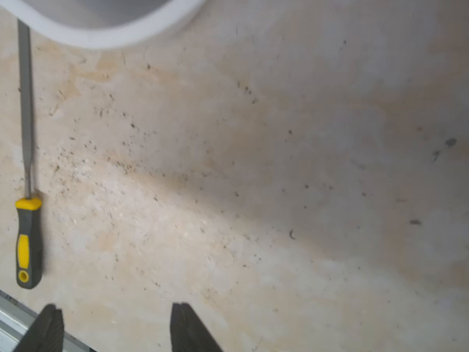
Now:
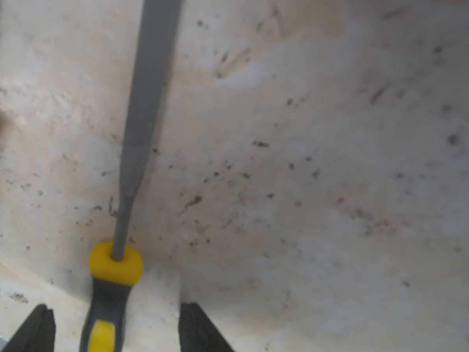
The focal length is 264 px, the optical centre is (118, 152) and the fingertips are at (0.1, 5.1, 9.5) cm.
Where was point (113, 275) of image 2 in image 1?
[26, 206]
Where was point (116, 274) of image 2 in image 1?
[28, 205]
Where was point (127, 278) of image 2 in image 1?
[33, 207]
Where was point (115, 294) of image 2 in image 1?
[26, 215]
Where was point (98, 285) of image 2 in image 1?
[19, 213]
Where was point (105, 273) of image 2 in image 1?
[22, 205]
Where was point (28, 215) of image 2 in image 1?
out of view
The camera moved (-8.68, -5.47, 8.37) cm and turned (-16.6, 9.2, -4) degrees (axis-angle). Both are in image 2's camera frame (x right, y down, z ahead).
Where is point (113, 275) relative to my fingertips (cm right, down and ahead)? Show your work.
Same point in image 1: (26, 206)
Lens distortion: small
With the camera's turn undone = (26, 206) rotated by (16.6, -9.2, 4) degrees = (-24, 121)
Parallax in y = 121 - 275 = -154 px
Pixels from centre = 121 - 152 = -31 px
Depth = (focal length × move down - pixels from centre × move ahead) / parallax = (264 × (-5.47) - (-31) × 8.37) / (-154) = (-1444.08 - (-259.47)) / (-154) = -1184.61 / (-154) = 7.7 cm
Right of the camera ≈ -0.1 cm
Down from the camera ≈ 3.3 cm
From the fingertips = (right, down, depth) - fingertips = (-0.1, 3.3, 7.7) - (0.1, 5.1, 9.5) = (-0.2, -1.8, -1.8) cm
Between the fingers? no
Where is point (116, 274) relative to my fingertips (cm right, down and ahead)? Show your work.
Same point in image 1: (28, 205)
Lens distortion: small
With the camera's turn undone = (28, 205) rotated by (16.6, -9.2, 4) degrees = (-22, 120)
Parallax in y = 120 - 274 = -154 px
Pixels from centre = 120 - 152 = -32 px
Depth = (focal length × move down - pixels from centre × move ahead) / parallax = (264 × (-5.47) - (-32) × 8.37) / (-154) = (-1444.08 - (-267.84)) / (-154) = -1176.24 / (-154) = 7.6 cm
Right of the camera ≈ 0.0 cm
Down from the camera ≈ 3.3 cm
From the fingertips = (right, down, depth) - fingertips = (0.0, 3.3, 7.6) - (0.1, 5.1, 9.5) = (-0.1, -1.8, -1.9) cm
Between the fingers? no
